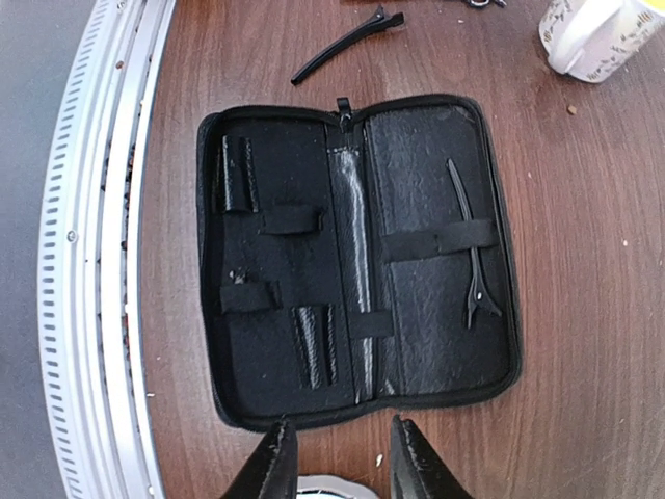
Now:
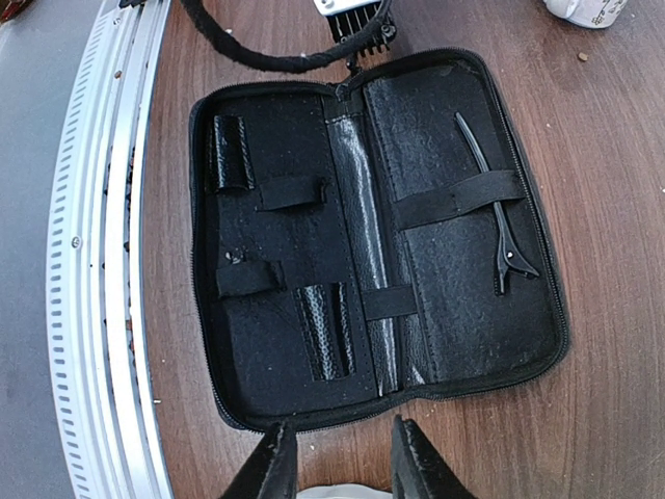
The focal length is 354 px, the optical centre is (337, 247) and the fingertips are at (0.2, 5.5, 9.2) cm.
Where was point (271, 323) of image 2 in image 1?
[267, 337]
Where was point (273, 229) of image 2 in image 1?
[274, 252]
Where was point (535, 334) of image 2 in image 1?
[493, 361]
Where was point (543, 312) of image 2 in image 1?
[502, 344]
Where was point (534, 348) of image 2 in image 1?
[490, 373]
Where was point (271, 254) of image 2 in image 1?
[270, 275]
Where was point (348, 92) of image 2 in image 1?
[351, 124]
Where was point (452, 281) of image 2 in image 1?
[427, 311]
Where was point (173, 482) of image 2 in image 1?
[162, 468]
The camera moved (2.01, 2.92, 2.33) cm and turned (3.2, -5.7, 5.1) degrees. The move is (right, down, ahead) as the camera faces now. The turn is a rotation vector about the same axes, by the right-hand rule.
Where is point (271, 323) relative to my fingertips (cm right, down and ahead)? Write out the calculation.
Same point in image 1: (267, 337)
Lens distortion: small
Without the rotation = (267, 337) rotated by (-3.2, 5.7, -5.1) degrees = (311, 361)
Disparity in x = 311 - 271 = 40 px
Pixels from centre = 311 - 337 = -26 px
Depth = (focal length * move right - pixels from centre * move ahead) / disparity = (354 * 2.01 - (-26) * 2.33) / 40 = (711.54 - (-60.58)) / 40 = 772.12 / 40 = 19.3 cm
Right of the camera ≈ -3.7 cm
Down from the camera ≈ 4.3 cm
Offset = (right, down, depth) - fingertips = (-3.7, 4.3, 19.3) - (0.2, 5.5, 9.2) = (-3.9, -1.2, 10.1) cm
Would the fingertips close on that exact spot? no
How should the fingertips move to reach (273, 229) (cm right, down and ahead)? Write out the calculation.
Same point in image 1: (274, 252)
Lens distortion: small
Without the rotation = (274, 252) rotated by (-3.2, 5.7, -5.1) degrees = (311, 276)
Disparity in y = 276 - 229 = 47 px
Pixels from centre = 276 - 247 = 29 px
Depth = (focal length * move down - pixels from centre * move ahead) / disparity = (354 * 2.92 - 29 * 2.33) / 47 = (1033.68 - 67.57) / 47 = 966.11 / 47 = 20.6 cm
Right of the camera = (x - centre x) * depth / focal length = (273 - 337) * 20.6 / 354 = -3.7 cm
Down from the camera = (y - centre y) * depth / focal length = (229 - 247) * 20.6 / 354 = -1.0 cm
Offset = (right, down, depth) - fingertips = (-3.7, -1.0, 20.6) - (0.2, 5.5, 9.2) = (-3.9, -6.5, 11.4) cm
Would the fingertips close on that exact spot? no
